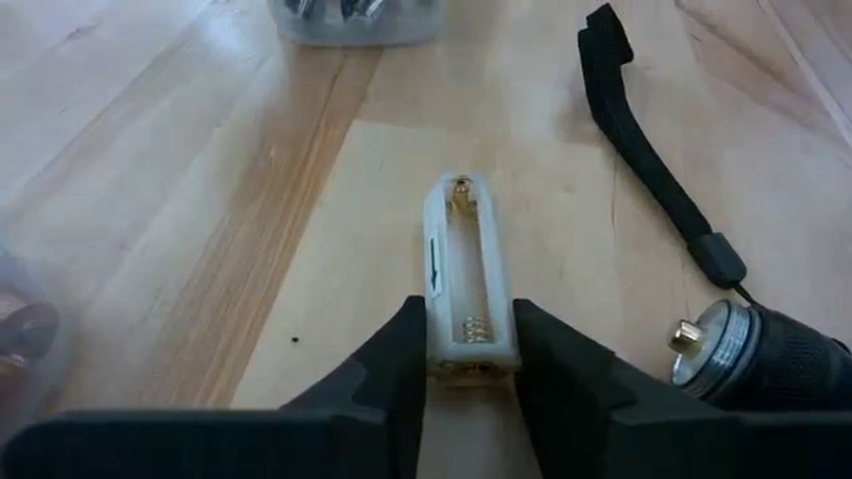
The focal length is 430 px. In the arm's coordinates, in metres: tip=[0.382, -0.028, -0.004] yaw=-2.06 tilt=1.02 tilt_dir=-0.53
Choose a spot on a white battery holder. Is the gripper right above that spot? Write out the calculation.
White battery holder: at (467, 277)
Where the gripper would land: (469, 320)
Gap right in the image: about -0.001 m
Gap up in the image: about 0.006 m
Image right, in the arm's axes = (cos(yaw), sin(yaw)) = (cos(-2.06), sin(-2.06)) = (-0.470, -0.883)
Image up, in the arm's axes = (-sin(yaw), cos(yaw)) = (0.883, -0.470)
Move = gap right * image right + gap up * image up = -0.001 * (-0.470, -0.883) + 0.006 * (0.883, -0.470) = (0.006, -0.002) m
Target = tip + move = (0.382, -0.028) + (0.006, -0.002) = (0.388, -0.030) m
Distance to move = sqrt(0.006^2 + (-0.002)^2) = 0.006 m
Lined up (within 0.02 m)? 0.006 < 0.02, so yes
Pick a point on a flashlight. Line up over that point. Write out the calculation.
Flashlight: at (766, 357)
Where the gripper would land: (469, 320)
Gap right in the image: about 0.060 m
Gap up in the image: about -0.015 m
Image right, in the arm's axes = (cos(yaw), sin(yaw)) = (cos(-2.06), sin(-2.06)) = (-0.470, -0.883)
Image up, in the arm's axes = (-sin(yaw), cos(yaw)) = (0.883, -0.470)
Move = gap right * image right + gap up * image up = 0.060 * (-0.470, -0.883) + (-0.015) * (0.883, -0.470) = (-0.041, -0.046) m
Target = tip + move = (0.382, -0.028) + (-0.041, -0.046) = (0.341, -0.074) m
Distance to move = sqrt((-0.041)^2 + (-0.046)^2) = 0.062 m
Lined up to begin with (within 0.02 m)? 0.062 >= 0.02, so no
